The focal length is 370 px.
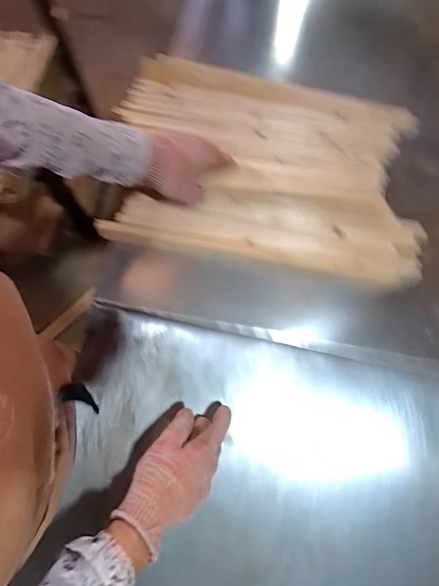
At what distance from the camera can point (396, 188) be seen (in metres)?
0.651

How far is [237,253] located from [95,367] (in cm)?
28.1

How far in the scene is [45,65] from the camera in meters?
1.021

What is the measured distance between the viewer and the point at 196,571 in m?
0.522

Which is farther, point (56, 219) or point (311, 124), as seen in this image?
point (56, 219)

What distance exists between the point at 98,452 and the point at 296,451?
0.285m

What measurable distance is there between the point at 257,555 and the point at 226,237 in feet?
1.490

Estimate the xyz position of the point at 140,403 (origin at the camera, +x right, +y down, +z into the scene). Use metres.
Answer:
(-0.116, 0.162, 0.566)

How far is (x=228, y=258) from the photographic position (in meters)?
0.610

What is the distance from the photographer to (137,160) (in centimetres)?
48.9

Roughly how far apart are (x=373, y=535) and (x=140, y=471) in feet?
1.160

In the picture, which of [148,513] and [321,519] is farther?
[321,519]

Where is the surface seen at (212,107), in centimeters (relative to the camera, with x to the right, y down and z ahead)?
(-1.3, -33.6, 64.9)

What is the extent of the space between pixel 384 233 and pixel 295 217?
0.148 meters

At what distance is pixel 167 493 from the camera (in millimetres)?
412

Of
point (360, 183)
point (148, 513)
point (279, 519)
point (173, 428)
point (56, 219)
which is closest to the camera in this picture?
point (148, 513)

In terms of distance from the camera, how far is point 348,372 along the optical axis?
578mm

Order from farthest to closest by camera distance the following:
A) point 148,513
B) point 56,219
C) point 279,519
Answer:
1. point 56,219
2. point 279,519
3. point 148,513

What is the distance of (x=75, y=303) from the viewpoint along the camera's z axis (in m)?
1.289

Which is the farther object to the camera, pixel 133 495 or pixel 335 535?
pixel 335 535

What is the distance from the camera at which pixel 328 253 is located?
58.5 centimetres

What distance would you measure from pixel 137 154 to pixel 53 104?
0.111 metres

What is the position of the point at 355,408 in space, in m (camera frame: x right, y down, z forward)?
(0.204, 0.171, 0.565)
